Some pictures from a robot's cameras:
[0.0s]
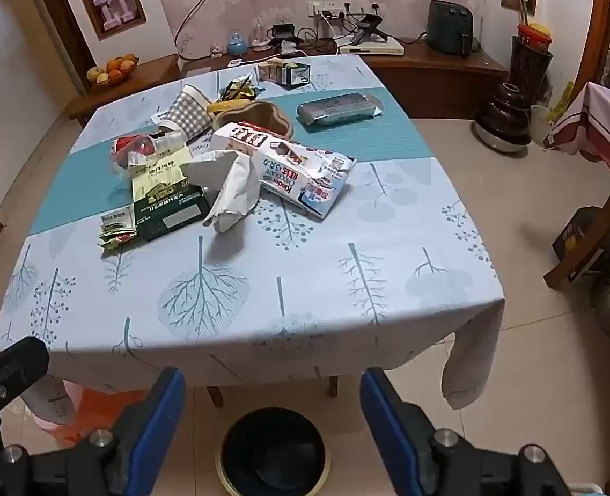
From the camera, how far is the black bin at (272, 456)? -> It's 74.2 centimetres away.
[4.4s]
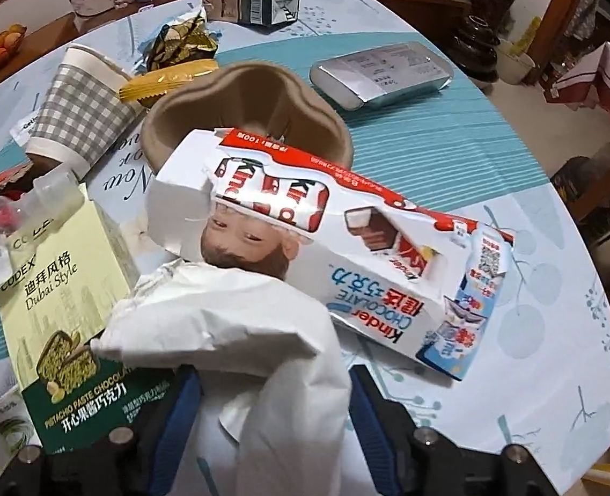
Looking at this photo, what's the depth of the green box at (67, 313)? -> I'd say 13.0 centimetres.
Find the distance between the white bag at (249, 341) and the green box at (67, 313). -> That's roughly 11.2 centimetres.
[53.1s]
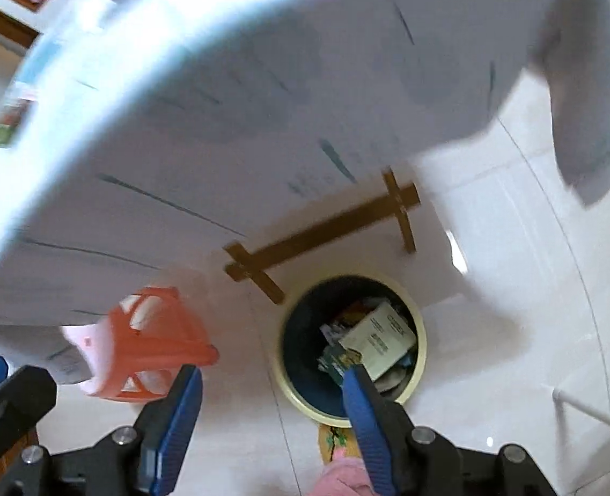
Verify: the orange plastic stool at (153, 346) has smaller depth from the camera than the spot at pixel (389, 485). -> No.
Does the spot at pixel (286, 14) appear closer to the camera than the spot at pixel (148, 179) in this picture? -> Yes.
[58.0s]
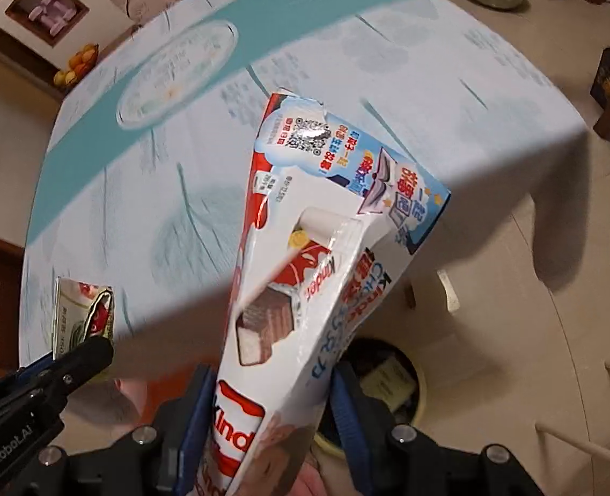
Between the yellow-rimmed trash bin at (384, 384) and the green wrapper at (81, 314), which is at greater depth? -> The more distant is the yellow-rimmed trash bin.
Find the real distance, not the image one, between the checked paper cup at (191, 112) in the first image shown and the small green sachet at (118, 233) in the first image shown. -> Estimated: 23.2 centimetres.
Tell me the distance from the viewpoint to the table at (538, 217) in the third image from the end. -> Approximately 20.7 centimetres.
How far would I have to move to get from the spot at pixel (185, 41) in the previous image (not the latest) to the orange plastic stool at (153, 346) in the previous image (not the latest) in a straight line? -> It's about 68.3 centimetres.
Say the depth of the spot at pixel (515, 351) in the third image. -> About 55.2 centimetres.
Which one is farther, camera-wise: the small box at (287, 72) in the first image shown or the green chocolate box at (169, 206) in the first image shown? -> Probably the small box.
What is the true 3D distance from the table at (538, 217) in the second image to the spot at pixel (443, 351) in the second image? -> Around 15.3 centimetres.
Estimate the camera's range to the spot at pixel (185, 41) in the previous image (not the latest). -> Looks like 11.0 centimetres.
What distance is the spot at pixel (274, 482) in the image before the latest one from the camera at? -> Looks like 65.6 centimetres.
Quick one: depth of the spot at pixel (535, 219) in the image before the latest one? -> Somewhere near 59.8 centimetres.
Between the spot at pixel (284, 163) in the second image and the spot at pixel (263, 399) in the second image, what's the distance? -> Around 9.3 centimetres.
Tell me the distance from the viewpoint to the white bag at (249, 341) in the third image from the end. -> It's 8.6 centimetres away.
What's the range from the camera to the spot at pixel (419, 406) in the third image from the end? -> Estimated at 14.9 centimetres.
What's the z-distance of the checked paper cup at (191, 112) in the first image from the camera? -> Its depth is about 46.3 centimetres.
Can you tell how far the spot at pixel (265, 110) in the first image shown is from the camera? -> Estimated at 44.2 centimetres.
